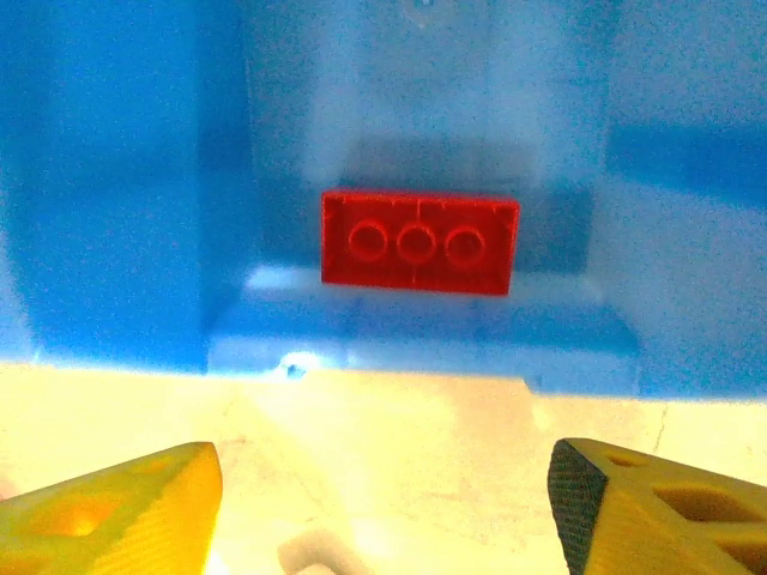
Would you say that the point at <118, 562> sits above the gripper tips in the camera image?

No.

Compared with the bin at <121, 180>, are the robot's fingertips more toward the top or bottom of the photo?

The robot's fingertips are nearer the bottom of the photo than the bin at <121, 180>.

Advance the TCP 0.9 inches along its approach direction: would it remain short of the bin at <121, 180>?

Yes.

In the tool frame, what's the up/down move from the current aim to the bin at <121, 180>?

Should be 1.8 inches up.

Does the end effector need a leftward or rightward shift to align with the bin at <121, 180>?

For the bin at <121, 180>, it's left.

